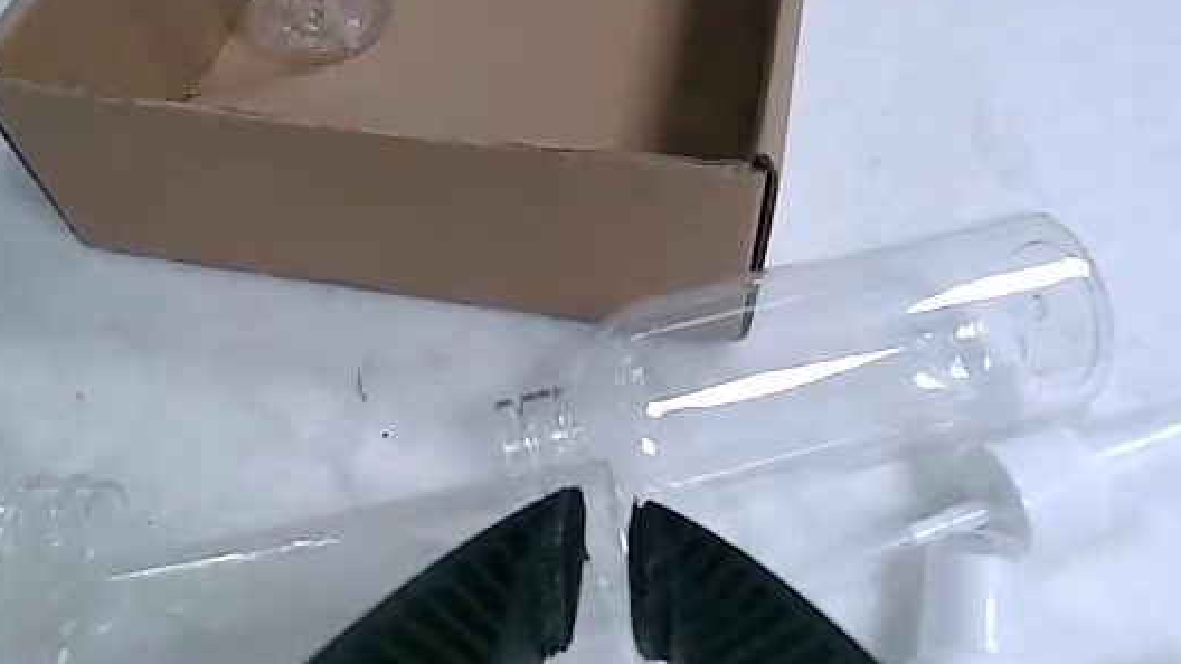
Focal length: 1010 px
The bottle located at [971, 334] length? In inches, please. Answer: 5.4 inches
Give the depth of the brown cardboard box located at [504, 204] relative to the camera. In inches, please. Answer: 7.4 inches
